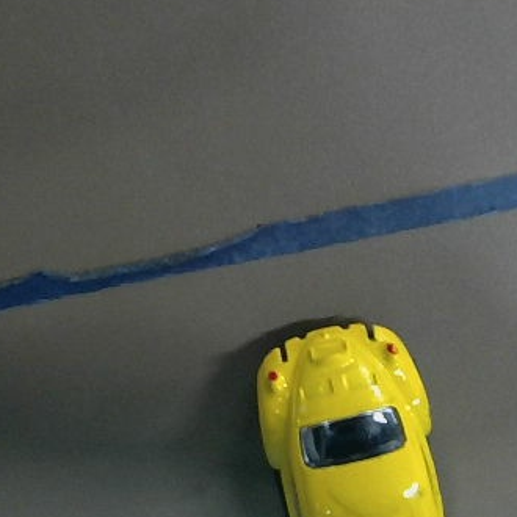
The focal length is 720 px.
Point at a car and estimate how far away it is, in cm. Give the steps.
Location: (343, 403)
Endpoints: (287, 506), (436, 477)
Span in the image = sqrt((436 - 287)^2 + (506 - 477)^2) = 152 px
Real span ≈ 4.0 cm
Depth = focal length * real span / span in the image = 720 * 4.0 / 152 = 18.9 cm
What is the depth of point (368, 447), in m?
0.181
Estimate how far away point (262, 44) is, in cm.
18.8
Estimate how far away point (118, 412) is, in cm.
21.4
